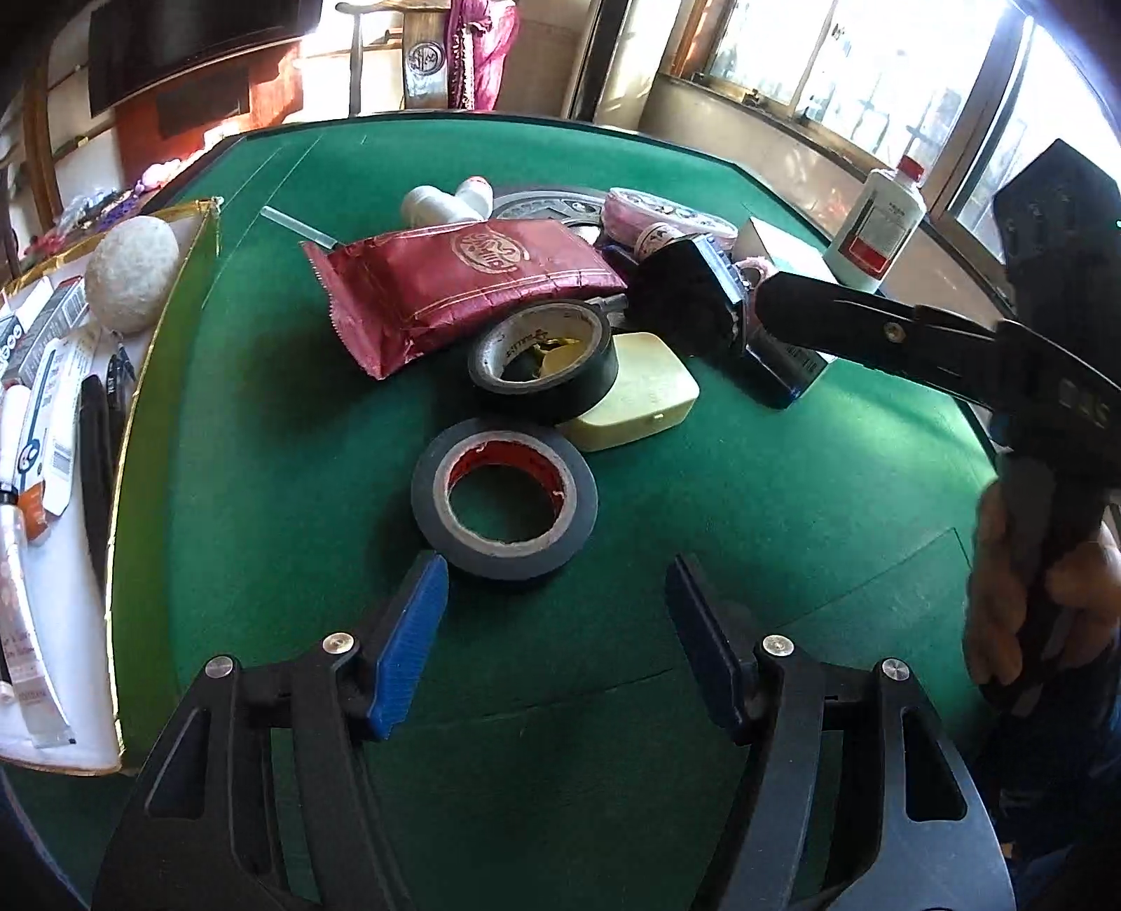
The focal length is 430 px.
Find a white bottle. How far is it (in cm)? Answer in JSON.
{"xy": [889, 210], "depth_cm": 29.5}
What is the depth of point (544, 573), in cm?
12.6
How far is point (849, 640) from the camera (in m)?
0.148
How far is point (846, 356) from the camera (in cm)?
9.5
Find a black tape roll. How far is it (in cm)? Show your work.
Location: (473, 444)
Edge pixels: (411, 486), (596, 514)
Apparent size = √((596 − 411)² + (514 − 486)²) = 187 px
Physical size ≈ 6.1 cm
Distance from the camera = focal length × physical size ÷ apparent size = 430 × 6.1 ÷ 187 = 14.0 cm
